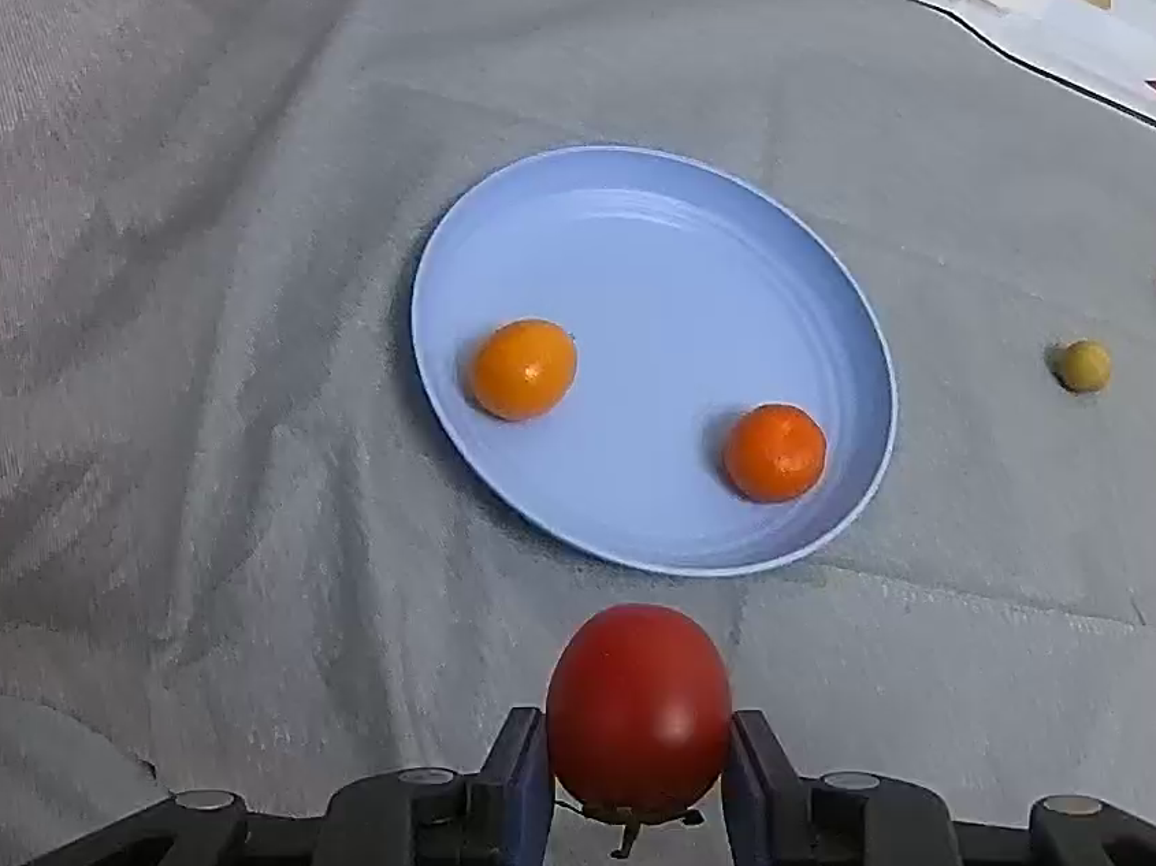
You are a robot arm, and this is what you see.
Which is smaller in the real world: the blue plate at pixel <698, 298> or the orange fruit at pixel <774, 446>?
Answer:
The orange fruit
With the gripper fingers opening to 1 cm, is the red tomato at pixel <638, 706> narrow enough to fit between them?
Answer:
No
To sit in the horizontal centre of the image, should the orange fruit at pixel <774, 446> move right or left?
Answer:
Left
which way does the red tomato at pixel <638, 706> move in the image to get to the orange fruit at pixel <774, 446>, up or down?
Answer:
Up
